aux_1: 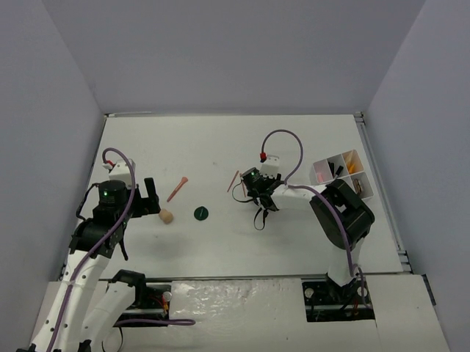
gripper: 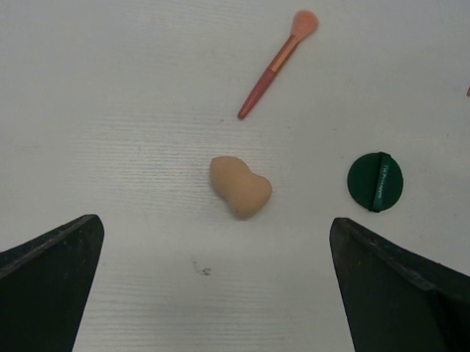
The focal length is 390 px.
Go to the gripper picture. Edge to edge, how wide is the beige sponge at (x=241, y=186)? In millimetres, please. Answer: 34
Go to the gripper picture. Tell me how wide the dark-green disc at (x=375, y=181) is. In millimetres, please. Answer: 50
